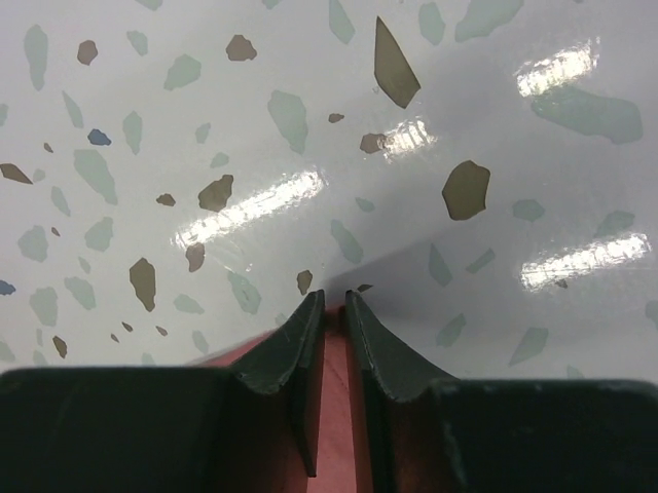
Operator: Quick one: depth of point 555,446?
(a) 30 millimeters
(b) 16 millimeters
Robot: (a) 30 millimeters
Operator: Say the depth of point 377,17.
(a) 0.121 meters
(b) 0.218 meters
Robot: (a) 0.121 meters
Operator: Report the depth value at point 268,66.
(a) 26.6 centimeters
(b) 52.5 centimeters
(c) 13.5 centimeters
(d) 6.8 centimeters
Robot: (c) 13.5 centimeters
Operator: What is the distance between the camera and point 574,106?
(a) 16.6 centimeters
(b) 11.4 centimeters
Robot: (b) 11.4 centimeters
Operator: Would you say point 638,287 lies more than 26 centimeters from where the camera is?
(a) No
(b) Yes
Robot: (a) No
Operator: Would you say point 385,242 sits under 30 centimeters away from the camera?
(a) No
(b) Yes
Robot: (b) Yes
